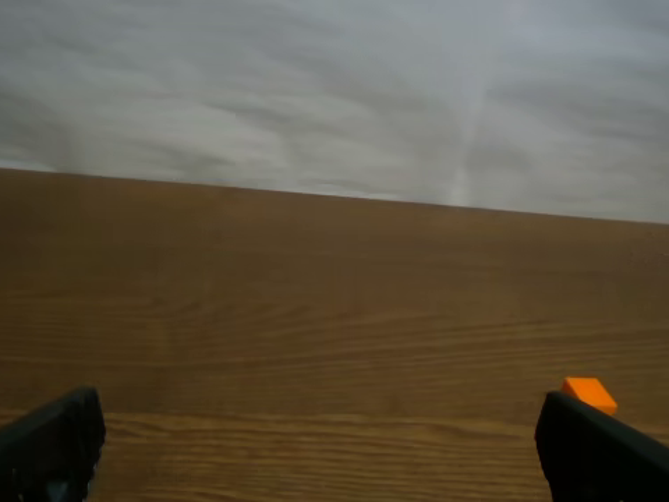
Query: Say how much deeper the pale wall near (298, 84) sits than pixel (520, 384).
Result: roughly 8.2 in
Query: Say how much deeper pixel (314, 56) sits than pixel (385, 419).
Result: roughly 9.6 in
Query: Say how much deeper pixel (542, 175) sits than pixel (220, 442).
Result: roughly 15.2 in
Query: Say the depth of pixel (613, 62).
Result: roughly 23.4 in
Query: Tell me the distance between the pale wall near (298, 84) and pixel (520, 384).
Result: roughly 16.8 in
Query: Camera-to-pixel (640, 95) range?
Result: roughly 24.5 in
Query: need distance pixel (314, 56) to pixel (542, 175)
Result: roughly 14.5 in
